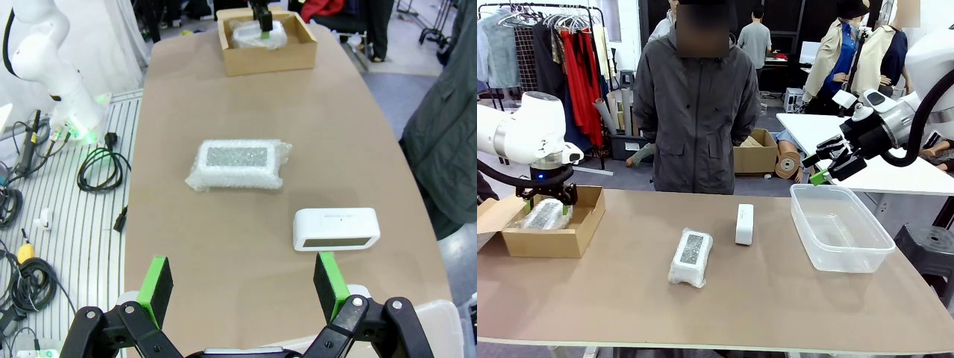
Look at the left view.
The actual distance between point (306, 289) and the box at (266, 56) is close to 54.1 cm.
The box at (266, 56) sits 63.0 cm from the camera.
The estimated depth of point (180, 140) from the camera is 58.1 cm.
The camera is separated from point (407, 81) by 204.3 cm.
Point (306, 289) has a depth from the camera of 41.2 cm.
